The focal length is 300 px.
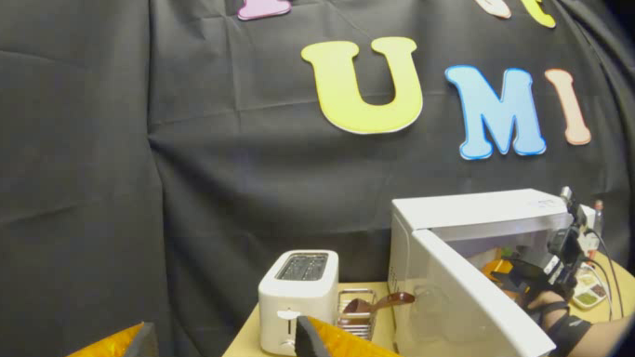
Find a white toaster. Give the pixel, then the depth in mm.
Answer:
[297,287], 480 mm

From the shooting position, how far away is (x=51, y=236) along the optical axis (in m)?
0.414

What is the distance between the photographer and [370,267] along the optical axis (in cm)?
84.0

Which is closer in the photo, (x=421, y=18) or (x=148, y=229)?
(x=148, y=229)

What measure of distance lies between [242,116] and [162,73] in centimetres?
33.7

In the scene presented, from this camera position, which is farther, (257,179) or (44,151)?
(257,179)

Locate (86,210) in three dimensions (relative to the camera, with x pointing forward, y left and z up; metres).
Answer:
(0.519, 0.513, -0.082)

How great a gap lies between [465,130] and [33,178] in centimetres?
113.1

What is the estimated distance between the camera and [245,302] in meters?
0.876

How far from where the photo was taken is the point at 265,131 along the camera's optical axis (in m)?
0.827

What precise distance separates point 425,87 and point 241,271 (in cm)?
85.1

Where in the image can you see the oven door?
(474, 301)

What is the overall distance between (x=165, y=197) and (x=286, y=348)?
2.046ft

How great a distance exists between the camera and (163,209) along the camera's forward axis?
82.0 centimetres

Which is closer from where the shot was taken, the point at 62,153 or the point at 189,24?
the point at 62,153

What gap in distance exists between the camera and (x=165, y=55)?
835 millimetres

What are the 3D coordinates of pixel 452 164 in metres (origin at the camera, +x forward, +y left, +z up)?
(0.839, -0.416, 0.051)

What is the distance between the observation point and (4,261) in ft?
0.950

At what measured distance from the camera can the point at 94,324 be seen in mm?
461
